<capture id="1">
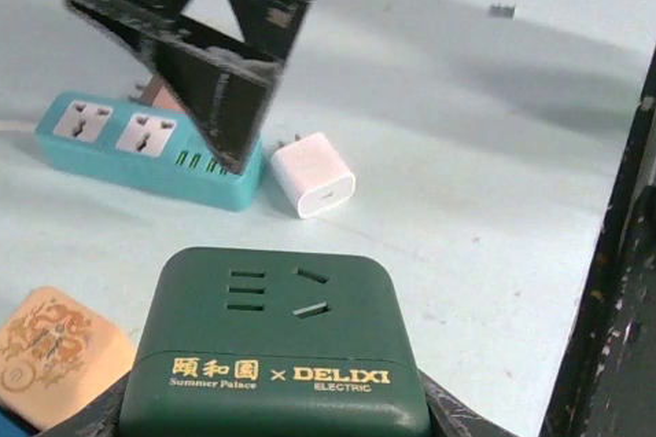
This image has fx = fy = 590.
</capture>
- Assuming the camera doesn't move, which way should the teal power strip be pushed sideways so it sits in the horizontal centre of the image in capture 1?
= right
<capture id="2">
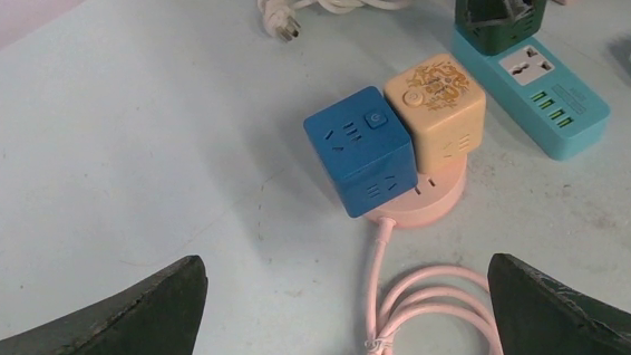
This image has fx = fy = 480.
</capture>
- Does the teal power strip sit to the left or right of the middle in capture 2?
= right
